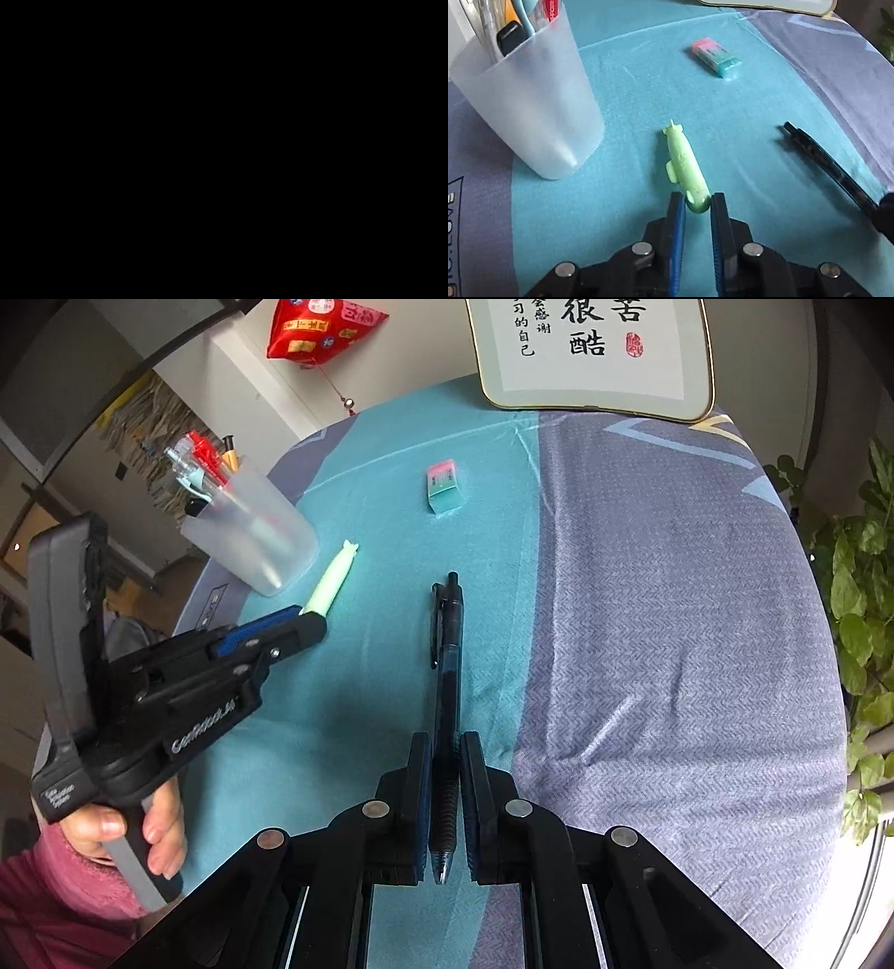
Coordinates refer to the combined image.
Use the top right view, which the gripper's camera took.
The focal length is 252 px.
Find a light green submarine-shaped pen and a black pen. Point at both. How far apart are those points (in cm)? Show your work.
Light green submarine-shaped pen: at (685, 163), depth ≈ 14.1 cm
Black pen: at (823, 157), depth ≈ 15.2 cm
Difference across the image ≈ 8.9 cm
Depth difference = 15.2 - 14.1 = 1.1 cm
Straight-line distance = √(difference across the image² + depth difference²) = √(8.9² + 1.1²) = 9.0 cm
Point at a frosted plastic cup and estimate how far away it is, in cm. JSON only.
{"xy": [535, 100], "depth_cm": 10.0}
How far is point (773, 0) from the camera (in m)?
0.272
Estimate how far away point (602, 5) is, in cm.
29.2
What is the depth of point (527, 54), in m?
0.084
